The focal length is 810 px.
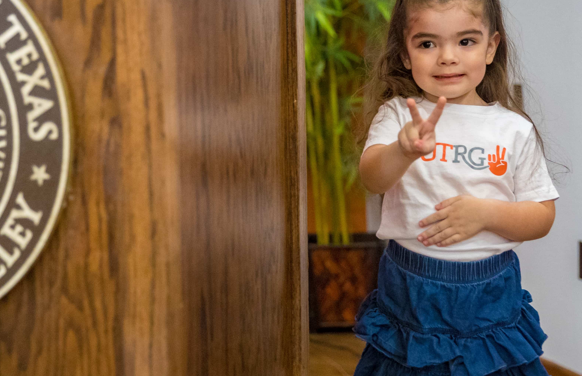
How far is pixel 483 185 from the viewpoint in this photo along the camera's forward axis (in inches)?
52.2

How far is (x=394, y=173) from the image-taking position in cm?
122

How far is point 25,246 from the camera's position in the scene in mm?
694

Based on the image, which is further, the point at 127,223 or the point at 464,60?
the point at 464,60

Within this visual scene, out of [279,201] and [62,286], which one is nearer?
[62,286]

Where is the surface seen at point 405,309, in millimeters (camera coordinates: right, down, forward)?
(185, 197, 1335)

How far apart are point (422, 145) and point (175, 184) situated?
0.46 metres

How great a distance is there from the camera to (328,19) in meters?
2.88

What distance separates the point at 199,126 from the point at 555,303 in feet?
6.33

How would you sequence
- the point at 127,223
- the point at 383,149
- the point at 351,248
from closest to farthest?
the point at 127,223 < the point at 383,149 < the point at 351,248

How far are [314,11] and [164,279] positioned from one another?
2154 millimetres

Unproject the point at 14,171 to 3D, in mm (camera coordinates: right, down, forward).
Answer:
(-239, -14, 694)

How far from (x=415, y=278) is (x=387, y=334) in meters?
0.11

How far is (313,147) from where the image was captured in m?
3.01

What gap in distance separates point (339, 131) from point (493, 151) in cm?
161

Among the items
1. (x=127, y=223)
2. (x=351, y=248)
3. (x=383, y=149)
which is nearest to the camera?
(x=127, y=223)

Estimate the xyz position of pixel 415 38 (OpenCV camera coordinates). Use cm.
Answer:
(20, -24, 132)

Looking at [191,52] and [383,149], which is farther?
[383,149]

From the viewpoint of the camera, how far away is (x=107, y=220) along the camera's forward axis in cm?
70

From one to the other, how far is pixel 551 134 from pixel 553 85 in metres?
0.14

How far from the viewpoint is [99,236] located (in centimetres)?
70

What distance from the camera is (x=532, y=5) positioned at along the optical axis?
2.43 meters

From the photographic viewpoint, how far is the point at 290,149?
0.98m
